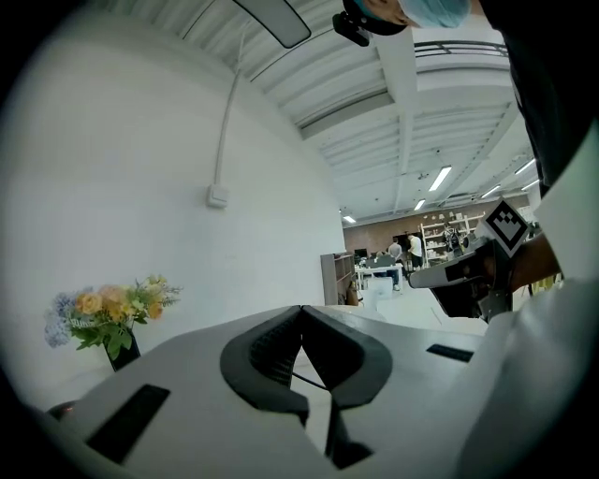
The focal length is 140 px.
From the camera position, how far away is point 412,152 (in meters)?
2.04

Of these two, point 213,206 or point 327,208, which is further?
point 327,208

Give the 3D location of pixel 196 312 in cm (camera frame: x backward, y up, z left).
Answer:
(-43.8, -29.0, 40.2)

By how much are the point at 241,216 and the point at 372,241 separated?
5243 millimetres

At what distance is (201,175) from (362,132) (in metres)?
2.22

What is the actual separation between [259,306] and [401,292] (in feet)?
13.82

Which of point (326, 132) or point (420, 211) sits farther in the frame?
point (420, 211)

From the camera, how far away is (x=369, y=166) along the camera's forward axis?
2.62 metres

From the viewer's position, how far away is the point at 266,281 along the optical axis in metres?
0.78

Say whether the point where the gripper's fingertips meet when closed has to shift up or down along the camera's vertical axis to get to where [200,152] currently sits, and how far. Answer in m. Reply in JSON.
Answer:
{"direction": "up", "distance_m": 0.462}

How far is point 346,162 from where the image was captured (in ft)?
8.03

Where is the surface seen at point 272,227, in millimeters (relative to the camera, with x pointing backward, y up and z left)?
(-900, 64, 174)

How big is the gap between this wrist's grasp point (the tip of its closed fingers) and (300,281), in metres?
1.00

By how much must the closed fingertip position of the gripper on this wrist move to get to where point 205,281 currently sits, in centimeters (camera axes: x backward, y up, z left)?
(-38.8, -12.4, 39.1)

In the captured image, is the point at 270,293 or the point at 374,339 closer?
the point at 374,339

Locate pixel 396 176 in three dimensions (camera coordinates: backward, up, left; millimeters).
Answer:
(-2855, 1480, -2326)

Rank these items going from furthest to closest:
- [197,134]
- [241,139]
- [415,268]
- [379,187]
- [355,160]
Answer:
[415,268], [379,187], [355,160], [241,139], [197,134]

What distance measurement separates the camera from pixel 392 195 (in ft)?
13.42

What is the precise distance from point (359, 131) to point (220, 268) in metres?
2.37

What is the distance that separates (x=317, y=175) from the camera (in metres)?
1.79

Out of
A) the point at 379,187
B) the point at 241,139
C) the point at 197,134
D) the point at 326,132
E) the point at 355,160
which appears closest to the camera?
the point at 197,134

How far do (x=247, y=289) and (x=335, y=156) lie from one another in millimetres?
2515

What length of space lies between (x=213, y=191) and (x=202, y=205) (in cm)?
7.8

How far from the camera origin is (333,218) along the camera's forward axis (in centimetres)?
203.0

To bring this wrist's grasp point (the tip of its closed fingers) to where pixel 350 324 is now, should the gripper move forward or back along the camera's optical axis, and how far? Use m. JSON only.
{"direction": "back", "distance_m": 0.036}

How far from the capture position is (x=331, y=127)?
141.3 cm

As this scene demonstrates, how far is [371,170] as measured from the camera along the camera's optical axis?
2734 mm
